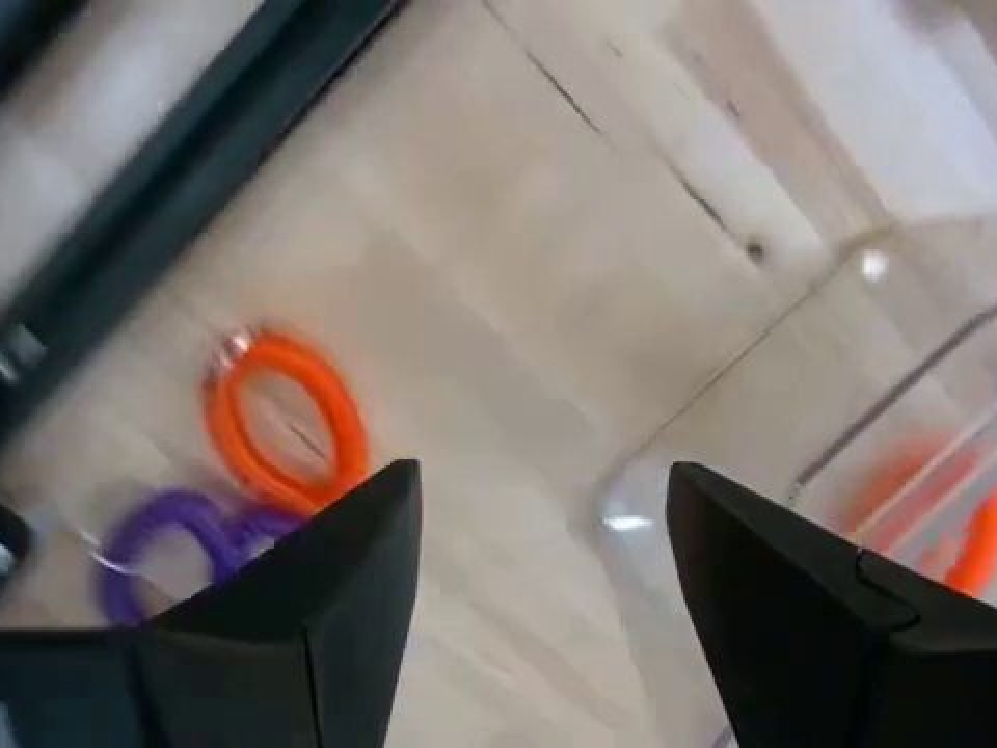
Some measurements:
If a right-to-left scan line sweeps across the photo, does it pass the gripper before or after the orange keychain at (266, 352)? Before.
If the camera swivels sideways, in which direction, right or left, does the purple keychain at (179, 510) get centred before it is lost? Left.
